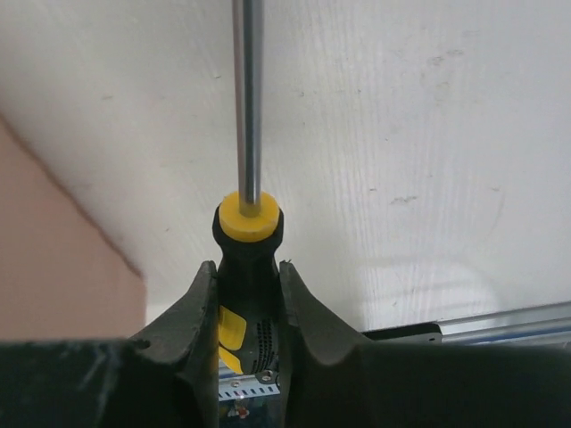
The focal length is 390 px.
**please estimate depth for point (24, 74)
Round it.**
18 cm

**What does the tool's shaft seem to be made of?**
It seems to be made of shiny metal.

**Please report the distance between the lens and the screwdriver near (249, 218). Round it.**
11 cm

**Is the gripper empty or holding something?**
Holding something

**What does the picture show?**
A dark gripper holds a screwdriver with a black and yellow handle over a scuffed whitish surface, with a brownish-pink area at the left and a metal rail along the lower edge.

**What's the as-the-crow-flies distance from point (544, 215) to the screwdriver near (249, 218)? Round it.**
27 cm

